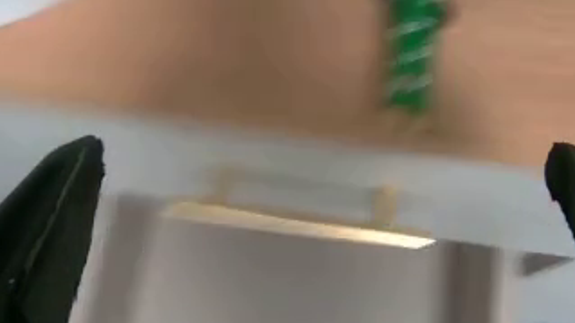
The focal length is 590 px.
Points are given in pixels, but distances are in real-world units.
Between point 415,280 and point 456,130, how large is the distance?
1.282 ft

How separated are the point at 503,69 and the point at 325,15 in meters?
0.069

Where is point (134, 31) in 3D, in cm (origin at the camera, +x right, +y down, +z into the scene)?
(-5.8, -4.9, 22.2)

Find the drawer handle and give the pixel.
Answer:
(298,217)

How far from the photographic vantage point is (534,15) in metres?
0.225

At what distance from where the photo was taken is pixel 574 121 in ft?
0.680

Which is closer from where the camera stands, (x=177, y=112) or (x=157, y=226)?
(x=177, y=112)

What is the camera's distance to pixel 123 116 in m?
0.212

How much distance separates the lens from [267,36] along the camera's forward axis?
8.71 inches

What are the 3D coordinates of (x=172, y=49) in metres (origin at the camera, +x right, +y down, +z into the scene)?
(-0.043, -0.041, 0.220)

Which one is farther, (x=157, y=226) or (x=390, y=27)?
(x=157, y=226)

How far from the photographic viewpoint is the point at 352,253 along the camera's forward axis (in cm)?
57.9

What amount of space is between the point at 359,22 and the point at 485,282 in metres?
0.323

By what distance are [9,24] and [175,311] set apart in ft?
1.314

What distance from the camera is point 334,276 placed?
575mm

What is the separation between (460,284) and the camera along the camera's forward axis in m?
0.561

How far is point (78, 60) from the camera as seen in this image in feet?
0.715
